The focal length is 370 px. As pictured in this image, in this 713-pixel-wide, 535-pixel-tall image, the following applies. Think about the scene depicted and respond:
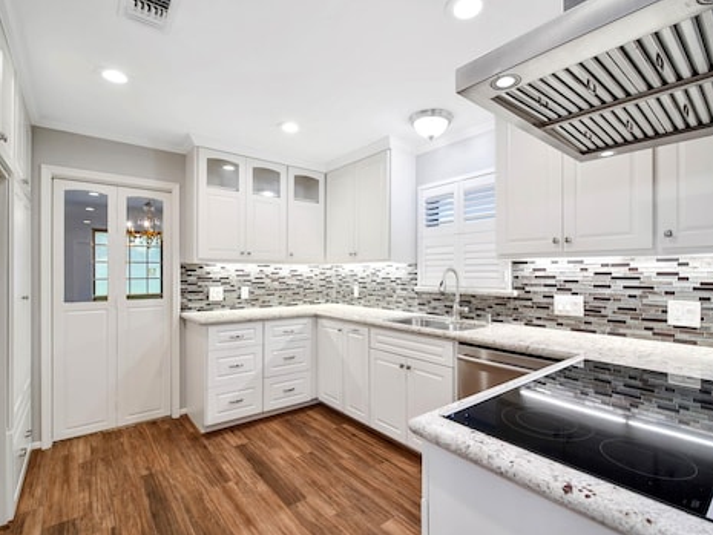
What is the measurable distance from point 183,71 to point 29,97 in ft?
3.80

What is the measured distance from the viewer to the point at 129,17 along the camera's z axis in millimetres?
1763

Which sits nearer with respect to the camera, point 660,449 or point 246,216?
point 660,449

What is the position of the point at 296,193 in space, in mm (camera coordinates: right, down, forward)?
(-601, -745, 3871)

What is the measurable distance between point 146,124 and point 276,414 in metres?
2.60

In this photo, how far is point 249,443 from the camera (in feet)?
9.18

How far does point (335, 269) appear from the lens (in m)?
4.30

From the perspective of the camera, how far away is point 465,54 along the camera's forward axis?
1994 mm

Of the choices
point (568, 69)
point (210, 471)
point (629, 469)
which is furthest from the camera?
point (210, 471)

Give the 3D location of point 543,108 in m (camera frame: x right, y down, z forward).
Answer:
(0.57, -0.48, 1.13)

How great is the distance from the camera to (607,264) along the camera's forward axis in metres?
2.11

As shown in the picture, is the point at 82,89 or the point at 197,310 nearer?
the point at 82,89

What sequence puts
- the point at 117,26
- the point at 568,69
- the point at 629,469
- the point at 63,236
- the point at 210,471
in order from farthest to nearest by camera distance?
the point at 63,236 > the point at 210,471 > the point at 117,26 > the point at 568,69 > the point at 629,469

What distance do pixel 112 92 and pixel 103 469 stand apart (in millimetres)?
2444

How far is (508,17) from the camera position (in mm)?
1703

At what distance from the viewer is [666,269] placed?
6.22ft

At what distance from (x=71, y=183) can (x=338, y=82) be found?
2.28m

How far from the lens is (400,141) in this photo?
3302 mm

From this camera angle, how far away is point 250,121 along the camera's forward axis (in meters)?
2.92

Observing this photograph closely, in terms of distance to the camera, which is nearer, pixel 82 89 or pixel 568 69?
pixel 568 69

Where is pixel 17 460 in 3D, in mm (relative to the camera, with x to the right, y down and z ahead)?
(-1893, 1087, 2134)

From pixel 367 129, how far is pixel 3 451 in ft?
9.77

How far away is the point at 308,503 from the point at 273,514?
195 millimetres
